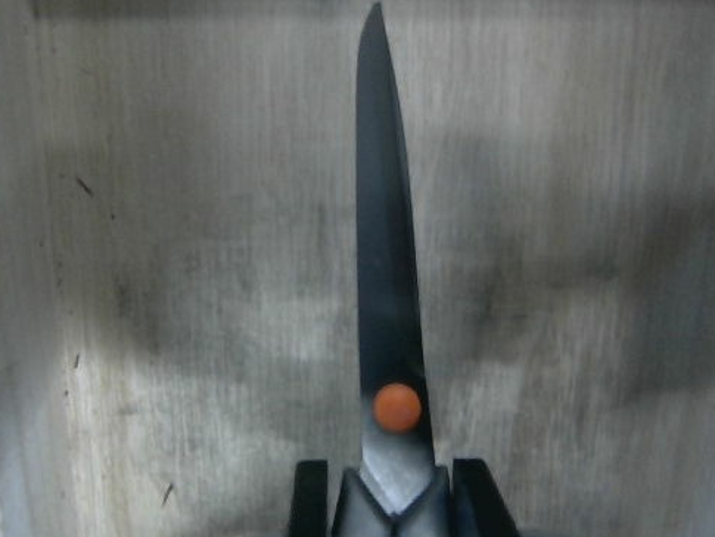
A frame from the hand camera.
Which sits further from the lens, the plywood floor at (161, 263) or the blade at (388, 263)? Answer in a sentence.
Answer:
Between the blade at (388, 263) and the plywood floor at (161, 263), the one lying at greater depth is the plywood floor.
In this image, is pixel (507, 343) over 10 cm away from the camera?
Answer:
yes
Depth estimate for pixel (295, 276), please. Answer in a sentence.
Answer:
The camera is separated from pixel (295, 276) by 16.7 cm.
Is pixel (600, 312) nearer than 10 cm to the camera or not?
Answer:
no
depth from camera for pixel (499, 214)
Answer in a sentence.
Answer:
The estimated depth of pixel (499, 214) from the camera is 16.5 cm.
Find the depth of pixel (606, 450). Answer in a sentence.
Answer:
The distance between the camera and pixel (606, 450) comes out to 18.0 cm.
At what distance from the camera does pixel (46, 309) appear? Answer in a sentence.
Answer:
In this image, the depth of pixel (46, 309) is roughly 16.1 cm.
